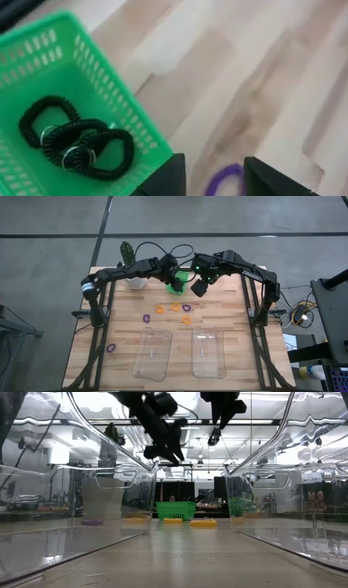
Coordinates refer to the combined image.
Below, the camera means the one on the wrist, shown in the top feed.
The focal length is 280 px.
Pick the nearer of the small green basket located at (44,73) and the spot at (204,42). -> small green basket located at (44,73)
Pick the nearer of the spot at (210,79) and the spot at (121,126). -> spot at (121,126)
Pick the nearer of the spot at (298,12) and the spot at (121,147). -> spot at (121,147)
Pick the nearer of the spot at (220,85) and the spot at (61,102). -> spot at (61,102)
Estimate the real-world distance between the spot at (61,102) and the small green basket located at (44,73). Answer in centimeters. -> 3.4
